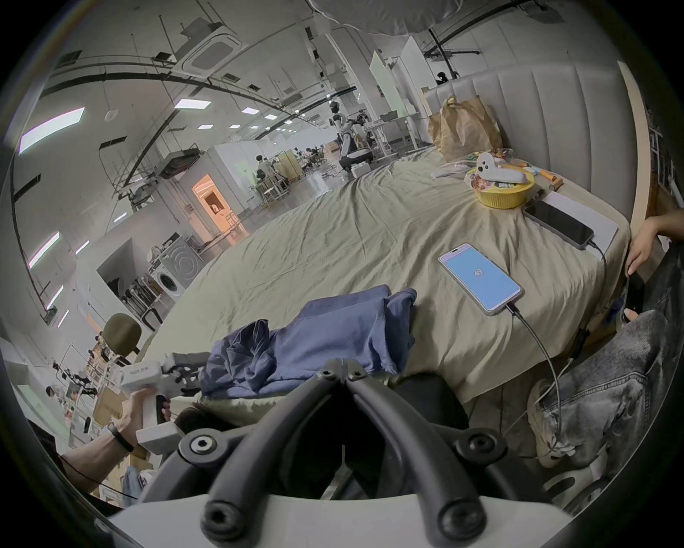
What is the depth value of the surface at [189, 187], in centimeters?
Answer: about 573cm
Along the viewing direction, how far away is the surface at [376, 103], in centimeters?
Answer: about 407cm
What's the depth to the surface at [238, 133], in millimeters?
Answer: about 5587mm
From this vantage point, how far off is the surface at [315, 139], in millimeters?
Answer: about 6137mm
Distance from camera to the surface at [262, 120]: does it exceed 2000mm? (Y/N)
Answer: Y
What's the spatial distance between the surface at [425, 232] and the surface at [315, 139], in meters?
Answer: about 7.48m
